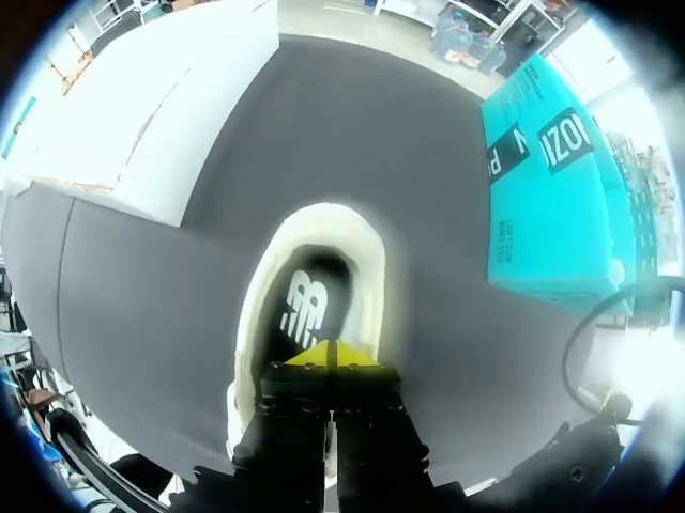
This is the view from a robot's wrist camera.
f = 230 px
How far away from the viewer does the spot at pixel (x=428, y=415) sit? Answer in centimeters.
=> ~19.8 cm
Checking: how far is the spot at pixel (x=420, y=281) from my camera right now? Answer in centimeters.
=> ~20.7 cm
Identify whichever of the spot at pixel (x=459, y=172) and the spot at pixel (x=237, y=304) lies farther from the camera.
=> The spot at pixel (x=459, y=172)
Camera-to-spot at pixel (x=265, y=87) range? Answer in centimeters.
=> ~20.4 cm
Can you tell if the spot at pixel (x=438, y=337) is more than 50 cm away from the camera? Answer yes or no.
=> No
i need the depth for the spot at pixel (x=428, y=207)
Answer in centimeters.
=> ~21.4 cm
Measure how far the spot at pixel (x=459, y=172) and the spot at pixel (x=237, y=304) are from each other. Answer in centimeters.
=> ~27.7 cm
